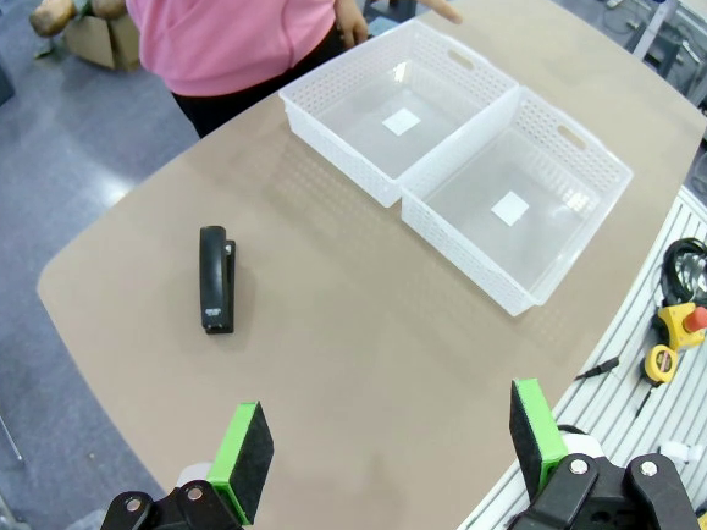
The depth gap between the surface at 534,373 and the farther surface at 304,178 is 10.1 cm.
From the viewpoint of this photo, the surface at 236,362 is 48.0 cm away.
From the camera's viewpoint, the closer of the surface at 607,160 and the surface at 37,365 is the surface at 607,160.
